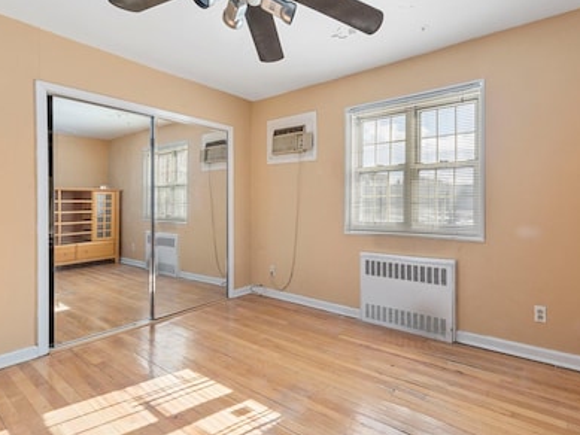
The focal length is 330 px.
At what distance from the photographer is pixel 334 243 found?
364cm

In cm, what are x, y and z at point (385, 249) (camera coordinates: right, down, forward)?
(98, 31, 316)

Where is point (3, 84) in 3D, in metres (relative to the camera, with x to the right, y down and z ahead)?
(-1.99, -0.99, 2.93)

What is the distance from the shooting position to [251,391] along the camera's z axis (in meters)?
2.27

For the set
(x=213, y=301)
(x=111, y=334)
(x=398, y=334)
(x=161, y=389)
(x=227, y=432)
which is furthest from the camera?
(x=213, y=301)

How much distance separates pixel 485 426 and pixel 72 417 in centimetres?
228

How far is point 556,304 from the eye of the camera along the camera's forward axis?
2.06m

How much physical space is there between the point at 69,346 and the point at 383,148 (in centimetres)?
320

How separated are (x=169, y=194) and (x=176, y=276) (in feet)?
3.29

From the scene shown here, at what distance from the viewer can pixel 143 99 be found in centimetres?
363

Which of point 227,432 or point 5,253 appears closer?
point 227,432

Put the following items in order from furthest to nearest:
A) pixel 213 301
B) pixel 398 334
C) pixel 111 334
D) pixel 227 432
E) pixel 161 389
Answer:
pixel 213 301 → pixel 111 334 → pixel 398 334 → pixel 161 389 → pixel 227 432

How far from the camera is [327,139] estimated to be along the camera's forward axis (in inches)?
145

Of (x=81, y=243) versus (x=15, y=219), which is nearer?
(x=15, y=219)

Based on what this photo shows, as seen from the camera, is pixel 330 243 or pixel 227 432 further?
pixel 330 243

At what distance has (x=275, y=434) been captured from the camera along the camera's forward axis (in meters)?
1.82

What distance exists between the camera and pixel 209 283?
14.9ft

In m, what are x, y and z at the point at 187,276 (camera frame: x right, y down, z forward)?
(-1.15, 0.71, 4.50)

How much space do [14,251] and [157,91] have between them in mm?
1817

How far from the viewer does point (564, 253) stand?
202cm

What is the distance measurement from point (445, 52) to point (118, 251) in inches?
148

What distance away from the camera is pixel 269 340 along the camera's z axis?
3.03m

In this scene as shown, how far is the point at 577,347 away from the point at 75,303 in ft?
13.6
